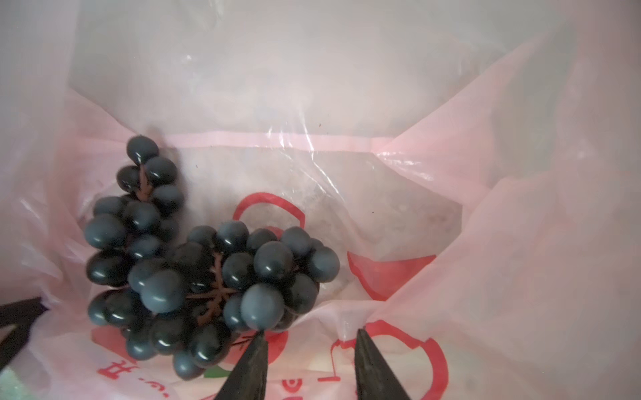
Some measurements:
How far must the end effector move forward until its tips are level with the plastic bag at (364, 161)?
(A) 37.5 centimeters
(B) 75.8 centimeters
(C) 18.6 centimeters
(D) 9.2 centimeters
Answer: (D) 9.2 centimeters
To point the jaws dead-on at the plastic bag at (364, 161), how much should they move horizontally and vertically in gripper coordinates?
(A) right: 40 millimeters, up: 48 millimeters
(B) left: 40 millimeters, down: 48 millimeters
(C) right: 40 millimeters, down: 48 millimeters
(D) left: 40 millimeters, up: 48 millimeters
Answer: (A) right: 40 millimeters, up: 48 millimeters
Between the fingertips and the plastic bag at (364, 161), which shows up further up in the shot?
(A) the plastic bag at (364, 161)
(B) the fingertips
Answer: (A) the plastic bag at (364, 161)
